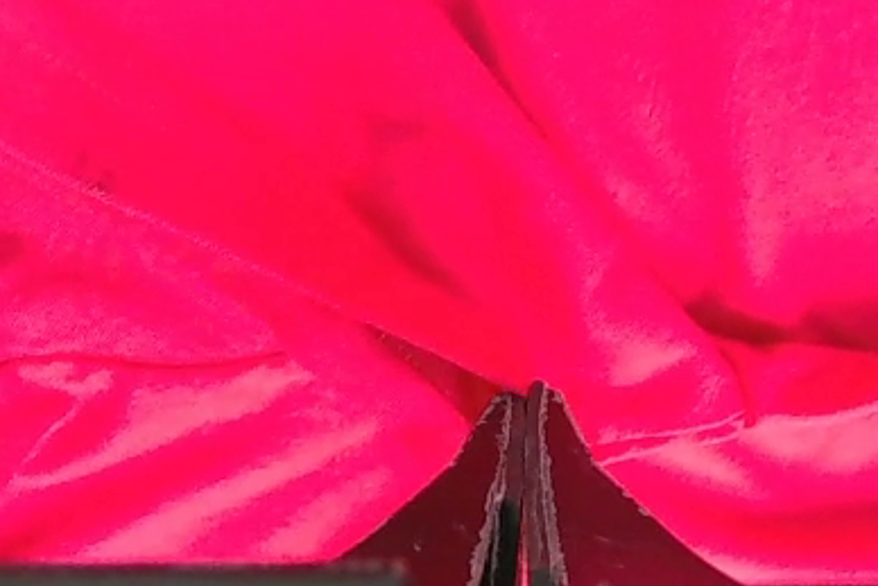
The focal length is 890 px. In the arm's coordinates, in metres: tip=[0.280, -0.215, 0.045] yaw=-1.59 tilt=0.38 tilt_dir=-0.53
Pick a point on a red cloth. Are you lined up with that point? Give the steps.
Red cloth: at (272, 107)
Going straight down, the gripper lands at: (494, 315)
Gap right in the image ≈ -0.036 m
Gap up in the image ≈ 0.043 m
Image right, in the arm's axes = (cos(yaw), sin(yaw)) = (cos(-1.59), sin(-1.59)) = (-0.019, -1.000)
Image up, in the arm's axes = (-sin(yaw), cos(yaw)) = (1.000, -0.019)
Move = gap right · image right + gap up · image up = -0.036 · (-0.019, -1.000) + 0.043 · (1.000, -0.019) = (0.044, 0.035) m
Target = tip + move = (0.280, -0.215) + (0.044, 0.035) = (0.324, -0.180) m
Length of the move = √(0.044² + 0.035²) = 0.056 m
Lined up (within 0.02 m)? 0.056 ≥ 0.02, so no
